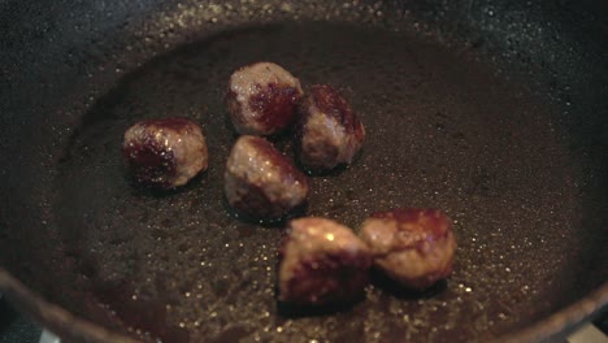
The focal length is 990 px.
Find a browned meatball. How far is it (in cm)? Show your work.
Position in the image: (411, 244)
Endpoints: (363, 224), (452, 263)
Size in the image = sqrt((452 - 363)^2 + (263 - 224)^2) = 97 px
True size: about 3.8 cm
Distance = focal length * true size / size in the image = 990 * 3.8 / 97 = 38.8 cm
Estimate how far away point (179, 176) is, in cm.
43.2
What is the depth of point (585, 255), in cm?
42.2
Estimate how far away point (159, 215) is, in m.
0.433
